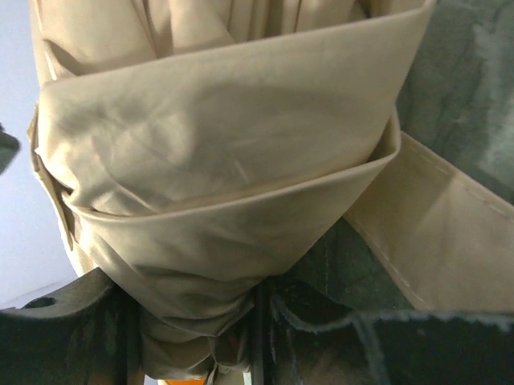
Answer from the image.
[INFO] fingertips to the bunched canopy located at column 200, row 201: 0.082 m
